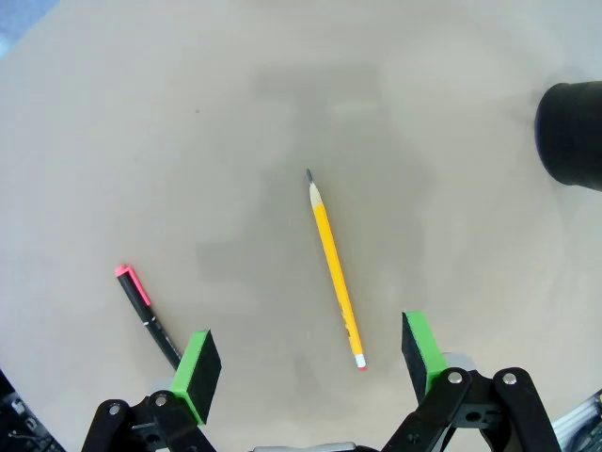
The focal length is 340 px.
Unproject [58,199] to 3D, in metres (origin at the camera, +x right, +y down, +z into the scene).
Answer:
(-0.200, -0.027, 0.230)

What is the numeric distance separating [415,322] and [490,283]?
0.491 ft

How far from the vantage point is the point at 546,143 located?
19.5cm

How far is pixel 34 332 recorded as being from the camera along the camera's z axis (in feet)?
0.884

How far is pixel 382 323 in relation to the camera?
0.248 meters

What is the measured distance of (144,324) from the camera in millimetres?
245

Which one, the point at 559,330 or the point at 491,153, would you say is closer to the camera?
the point at 491,153

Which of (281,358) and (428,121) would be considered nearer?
(428,121)

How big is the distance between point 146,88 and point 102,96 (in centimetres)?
3.8

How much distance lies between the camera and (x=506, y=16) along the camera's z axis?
18.2 centimetres

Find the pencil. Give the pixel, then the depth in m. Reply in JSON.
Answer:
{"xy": [334, 273], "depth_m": 0.231}

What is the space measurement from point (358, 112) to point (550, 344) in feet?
0.900

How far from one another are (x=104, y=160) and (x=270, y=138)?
0.127 metres

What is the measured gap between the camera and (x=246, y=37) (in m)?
0.197

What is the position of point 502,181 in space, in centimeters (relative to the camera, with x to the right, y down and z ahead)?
(14.5, -3.7, 21.5)

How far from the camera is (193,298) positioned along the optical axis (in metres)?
0.247

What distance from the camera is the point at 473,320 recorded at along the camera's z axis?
24.6 cm
